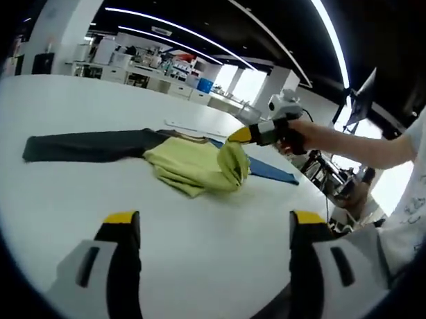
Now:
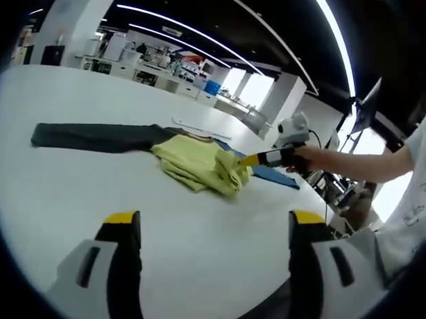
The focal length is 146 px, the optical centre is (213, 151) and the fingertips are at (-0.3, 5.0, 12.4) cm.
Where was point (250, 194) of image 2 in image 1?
[248, 194]
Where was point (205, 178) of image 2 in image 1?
[201, 180]
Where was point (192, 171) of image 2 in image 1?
[187, 175]
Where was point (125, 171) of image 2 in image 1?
[118, 181]
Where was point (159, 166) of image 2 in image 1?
[152, 173]
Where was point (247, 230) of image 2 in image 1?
[247, 232]
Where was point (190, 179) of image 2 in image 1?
[186, 183]
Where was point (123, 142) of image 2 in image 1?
[115, 150]
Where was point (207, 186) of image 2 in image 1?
[204, 190]
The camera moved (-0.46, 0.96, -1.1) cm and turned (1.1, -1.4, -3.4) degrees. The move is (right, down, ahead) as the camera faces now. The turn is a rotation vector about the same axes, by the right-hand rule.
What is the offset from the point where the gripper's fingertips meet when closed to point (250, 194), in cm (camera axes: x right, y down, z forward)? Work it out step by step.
In image 1: (248, 194)
Lens distortion: small
Without the rotation = (248, 194) rotated by (-1.1, 1.4, 3.4) degrees = (249, 199)
Shift in y = 199 − 194 = 5 px, too small to triangulate
Depth by eye ≈ 36.5 cm
Right of the camera ≈ 9.6 cm
Down from the camera ≈ 11.2 cm
Offset = (right, down, depth) − fingertips = (9.6, 11.2, 36.5) − (-0.3, 5.0, 12.4) = (9.9, 6.2, 24.1) cm
Between the fingers? no
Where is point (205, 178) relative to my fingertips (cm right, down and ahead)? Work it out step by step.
In image 1: (201, 180)
Lens distortion: small
Without the rotation = (201, 180) rotated by (-1.1, 1.4, 3.4) degrees = (203, 182)
Shift in y = 182 − 178 = 4 px, too small to triangulate
Depth by eye ≈ 30.1 cm
Right of the camera ≈ -1.8 cm
Down from the camera ≈ 5.5 cm
Offset = (right, down, depth) − fingertips = (-1.8, 5.5, 30.1) − (-0.3, 5.0, 12.4) = (-1.5, 0.5, 17.7) cm
Between the fingers? no
